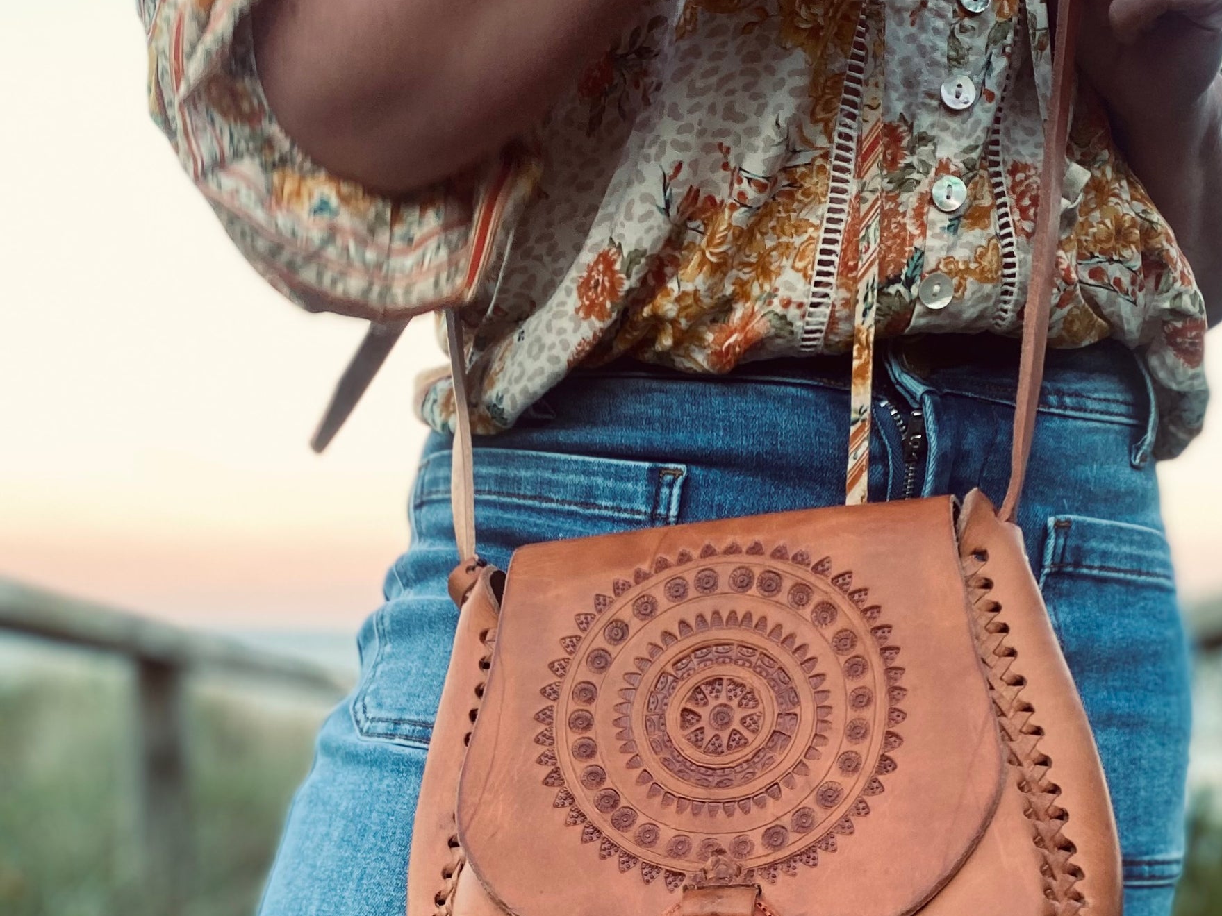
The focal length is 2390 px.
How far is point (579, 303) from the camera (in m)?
0.864
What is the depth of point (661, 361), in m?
0.885
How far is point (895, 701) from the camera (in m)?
0.842
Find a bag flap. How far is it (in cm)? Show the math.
Position in the image: (734, 725)
Opposite edges: (464, 785), (977, 671)
Size in the image = sqrt((977 - 464)^2 + (785 - 671)^2) = 526 px
Real size ≈ 18.7 cm
Depth = focal length * real size / size in the image = 2390 * 18.7 / 526 = 85.0 cm
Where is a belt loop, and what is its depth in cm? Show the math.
Position in the image: (1150, 417)
Opposite edges: (1138, 352), (1145, 467)
Size in the image = sqrt((1145 - 1138)^2 + (467 - 352)^2) = 115 px
Real size ≈ 4.6 cm
Depth = focal length * real size / size in the image = 2390 * 4.6 / 115 = 95.6 cm
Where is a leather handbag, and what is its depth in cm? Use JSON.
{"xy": [767, 844], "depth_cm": 83.6}
